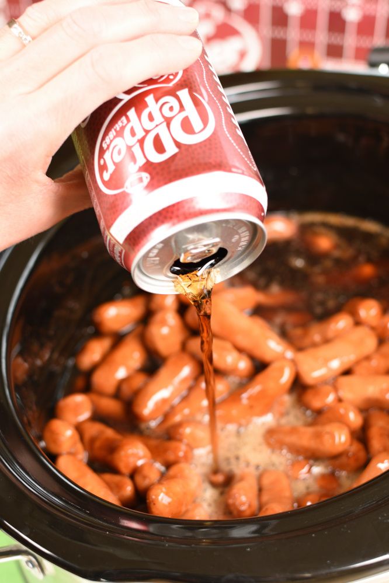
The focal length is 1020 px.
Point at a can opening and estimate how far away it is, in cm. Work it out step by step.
Position in the image: (199, 264)
Edge pixels: (170, 272), (226, 254)
Size in the image = sqrt((226 - 170)^2 + (272 - 254)^2) = 59 px
Actual size ≈ 2.8 cm
Depth = focal length * actual size / size in the image = 1020 * 2.8 / 59 = 48.4 cm
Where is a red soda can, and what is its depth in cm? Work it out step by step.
Position in the image: (173, 178)
Edge pixels: (146, 81), (216, 279)
Size in the image = sqrt((216 - 146)^2 + (279 - 81)^2) = 210 px
Actual size ≈ 9.2 cm
Depth = focal length * actual size / size in the image = 1020 * 9.2 / 210 = 44.7 cm
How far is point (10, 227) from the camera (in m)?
0.517
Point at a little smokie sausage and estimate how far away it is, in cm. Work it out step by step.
Position in the image: (310, 439)
Edge pixels: (264, 439), (350, 440)
Size in the image = sqrt((350 - 264)^2 + (440 - 439)^2) = 86 px
Actual size ≈ 4.8 cm
Depth = focal length * actual size / size in the image = 1020 * 4.8 / 86 = 56.9 cm
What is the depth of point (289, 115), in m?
0.657
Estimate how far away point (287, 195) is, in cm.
71.4
